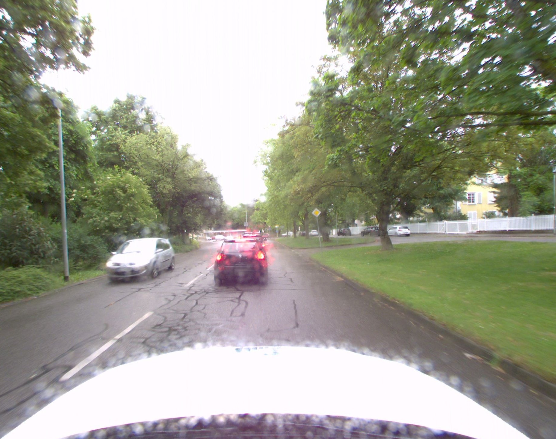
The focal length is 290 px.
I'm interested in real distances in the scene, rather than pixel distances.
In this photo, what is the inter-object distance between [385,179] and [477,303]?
11.4m

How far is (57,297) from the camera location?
26.3 feet

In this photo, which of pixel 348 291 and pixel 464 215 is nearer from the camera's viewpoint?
pixel 348 291

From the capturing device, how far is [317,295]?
7.53 meters

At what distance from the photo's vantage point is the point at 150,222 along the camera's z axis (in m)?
17.4

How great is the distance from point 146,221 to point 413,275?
14602mm

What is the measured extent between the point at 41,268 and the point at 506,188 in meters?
44.3

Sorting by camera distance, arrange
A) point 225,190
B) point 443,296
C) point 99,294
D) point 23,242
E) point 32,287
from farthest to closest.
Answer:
point 225,190 → point 23,242 → point 32,287 → point 99,294 → point 443,296

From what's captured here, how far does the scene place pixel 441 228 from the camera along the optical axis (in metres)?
39.2

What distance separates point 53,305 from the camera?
6.72 m

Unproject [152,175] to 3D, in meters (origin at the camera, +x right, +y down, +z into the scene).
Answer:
(-11.76, -3.97, 26.33)

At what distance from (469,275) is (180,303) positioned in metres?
7.62

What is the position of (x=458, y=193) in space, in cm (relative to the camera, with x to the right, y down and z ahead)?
(2342, -324, 4068)

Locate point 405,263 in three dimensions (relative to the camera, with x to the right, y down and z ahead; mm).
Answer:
(5197, 1837, 12459)

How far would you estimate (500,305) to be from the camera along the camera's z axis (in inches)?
214

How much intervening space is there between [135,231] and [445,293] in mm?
15856

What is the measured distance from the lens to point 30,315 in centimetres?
581

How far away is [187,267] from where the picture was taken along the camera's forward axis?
14.6 m

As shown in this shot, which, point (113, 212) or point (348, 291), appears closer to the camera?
point (348, 291)

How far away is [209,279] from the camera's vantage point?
34.0ft

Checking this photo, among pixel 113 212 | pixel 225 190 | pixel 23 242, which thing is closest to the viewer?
pixel 23 242

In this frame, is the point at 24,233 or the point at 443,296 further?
the point at 24,233

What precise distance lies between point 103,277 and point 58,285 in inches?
95.0
